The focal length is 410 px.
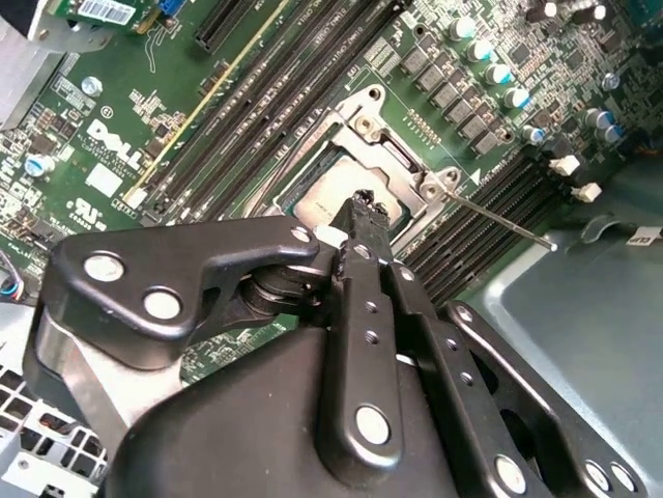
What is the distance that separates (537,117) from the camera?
19.3cm

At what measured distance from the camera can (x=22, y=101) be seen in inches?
6.61

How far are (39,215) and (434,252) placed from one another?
199mm

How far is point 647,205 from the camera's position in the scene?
18.6cm

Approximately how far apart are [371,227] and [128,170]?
12.1 cm

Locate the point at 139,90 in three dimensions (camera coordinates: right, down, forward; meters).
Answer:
(-0.084, -0.068, 0.178)

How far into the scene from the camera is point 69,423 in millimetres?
239

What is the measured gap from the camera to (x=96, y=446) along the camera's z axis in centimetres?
24.3

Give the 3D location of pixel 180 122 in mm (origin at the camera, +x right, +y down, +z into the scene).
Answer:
(-68, -56, 185)

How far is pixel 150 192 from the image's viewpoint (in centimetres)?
18.6

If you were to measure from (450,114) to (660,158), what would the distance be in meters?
0.11

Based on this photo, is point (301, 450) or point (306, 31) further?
point (306, 31)

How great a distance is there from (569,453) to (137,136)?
19.5 cm

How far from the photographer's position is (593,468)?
3.16 inches

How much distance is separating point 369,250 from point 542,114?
126mm

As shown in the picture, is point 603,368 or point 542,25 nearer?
point 603,368

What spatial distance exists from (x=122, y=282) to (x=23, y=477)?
0.15 m

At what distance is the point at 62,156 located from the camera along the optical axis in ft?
0.61

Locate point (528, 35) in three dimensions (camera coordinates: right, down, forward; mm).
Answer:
(88, -94, 181)

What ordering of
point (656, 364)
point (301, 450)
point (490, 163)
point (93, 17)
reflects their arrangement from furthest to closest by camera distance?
point (490, 163) → point (656, 364) → point (93, 17) → point (301, 450)

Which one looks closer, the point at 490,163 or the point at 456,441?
the point at 456,441

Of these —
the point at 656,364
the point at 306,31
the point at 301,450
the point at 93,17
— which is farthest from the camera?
the point at 306,31

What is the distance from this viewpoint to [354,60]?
0.579 ft
